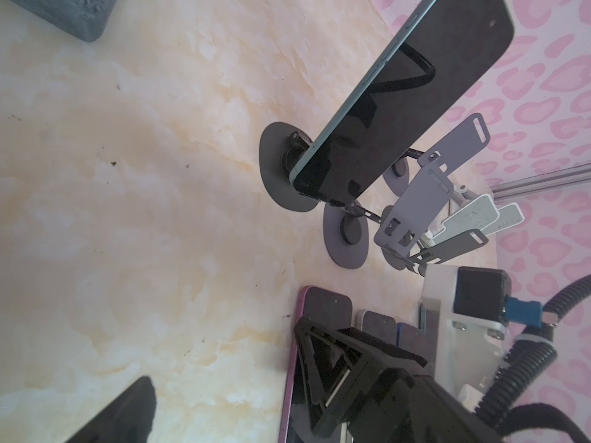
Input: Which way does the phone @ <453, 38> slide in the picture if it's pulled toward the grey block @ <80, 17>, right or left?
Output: Left
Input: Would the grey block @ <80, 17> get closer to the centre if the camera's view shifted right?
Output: No
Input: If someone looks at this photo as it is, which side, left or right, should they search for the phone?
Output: Right
